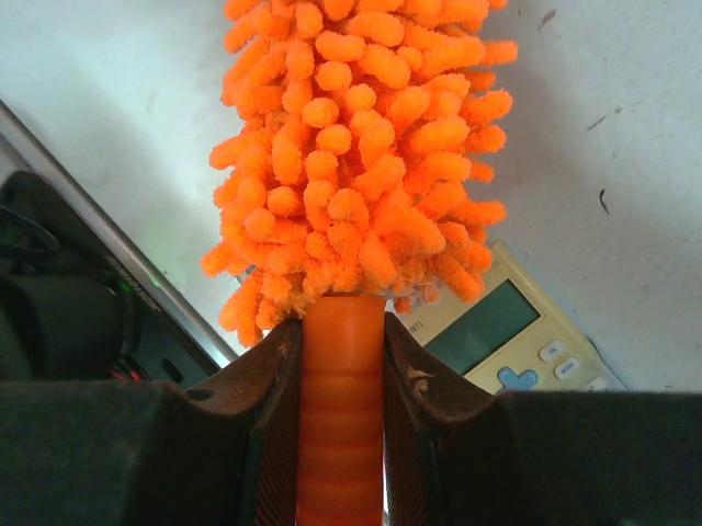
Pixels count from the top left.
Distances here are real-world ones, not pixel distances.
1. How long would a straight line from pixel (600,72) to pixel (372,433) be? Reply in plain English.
Looks like 20.0 centimeters.
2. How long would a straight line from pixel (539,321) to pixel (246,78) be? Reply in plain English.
Looks like 15.9 centimeters.
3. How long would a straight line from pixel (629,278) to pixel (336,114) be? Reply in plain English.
Looks like 17.1 centimeters.
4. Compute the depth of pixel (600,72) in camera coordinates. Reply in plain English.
Close to 20.5 centimeters.
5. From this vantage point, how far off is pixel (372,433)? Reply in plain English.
Maybe 11.0 centimeters.
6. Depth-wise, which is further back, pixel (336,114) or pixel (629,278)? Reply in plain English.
It would be pixel (629,278).
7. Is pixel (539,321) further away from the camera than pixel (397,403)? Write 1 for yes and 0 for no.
1
